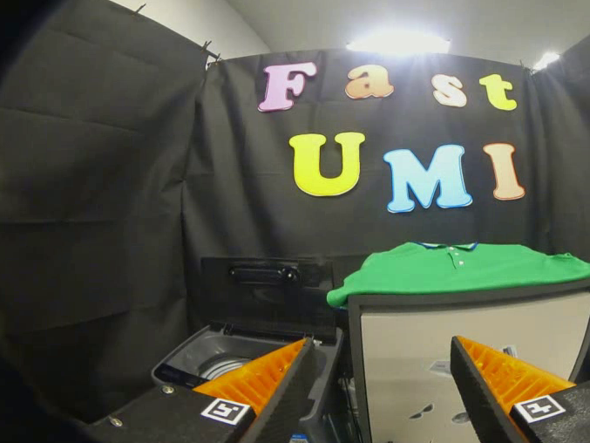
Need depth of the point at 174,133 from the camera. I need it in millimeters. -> 1145 millimetres.
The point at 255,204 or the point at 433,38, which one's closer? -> The point at 255,204.
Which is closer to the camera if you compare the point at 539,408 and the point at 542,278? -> The point at 539,408.
